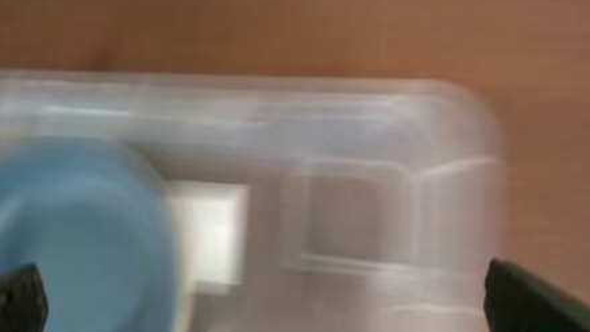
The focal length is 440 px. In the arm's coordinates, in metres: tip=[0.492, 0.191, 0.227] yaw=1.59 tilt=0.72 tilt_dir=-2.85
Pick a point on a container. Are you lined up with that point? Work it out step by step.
Container: pixel (361, 157)
Spot straight below the gripper: (329, 257)
Offset right in the image ~ 0.025 m
Offset up in the image ~ 0.074 m
Image right, in the arm's axes = (cos(yaw), sin(yaw)) = (cos(1.59), sin(1.59)) = (-0.019, 1.000)
Image up, in the arm's axes = (-sin(yaw), cos(yaw)) = (-1.000, -0.019)
Move = offset right * image right + offset up * image up = 0.025 * (-0.019, 1.000) + 0.074 * (-1.000, -0.019) = (-0.074, 0.024) m
New position = tip + move = (0.492, 0.191) + (-0.074, 0.024) = (0.418, 0.215) m
Distance to move = sqrt((-0.074)**2 + 0.024**2) = 0.078 m
Lined up (within 0.02 m)? 0.078 >= 0.02, so no
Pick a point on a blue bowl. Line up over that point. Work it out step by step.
Blue bowl: pixel (61, 209)
Spot straight below the gripper: (329, 257)
Offset right in the image ~ -0.206 m
Offset up in the image ~ 0.034 m
Image right, in the arm's axes = (cos(yaw), sin(yaw)) = (cos(1.59), sin(1.59)) = (-0.019, 1.000)
Image up, in the arm's axes = (-sin(yaw), cos(yaw)) = (-1.000, -0.019)
Move = offset right * image right + offset up * image up = -0.206 * (-0.019, 1.000) + 0.034 * (-1.000, -0.019) = (-0.030, -0.207) m
New position = tip + move = (0.492, 0.191) + (-0.030, -0.207) = (0.462, -0.016) m
Distance to move = sqrt((-0.030)**2 + (-0.207)**2) = 0.209 m
Lined up already (within 0.02 m)? 0.209 >= 0.02, so no
